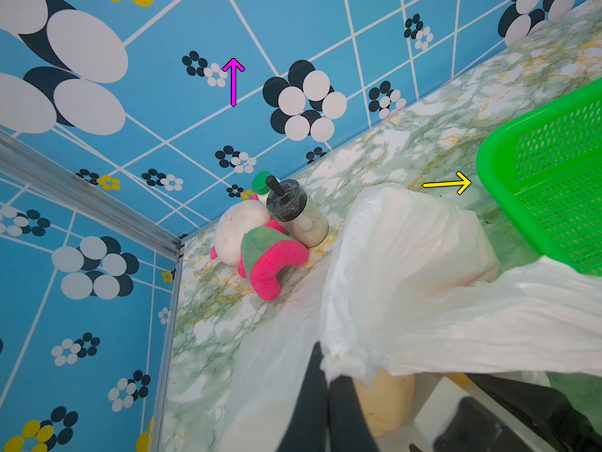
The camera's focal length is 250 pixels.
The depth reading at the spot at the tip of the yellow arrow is 371 millimeters.
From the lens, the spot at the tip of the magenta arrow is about 438 millimeters away.
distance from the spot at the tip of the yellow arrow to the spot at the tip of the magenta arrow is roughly 438 millimeters
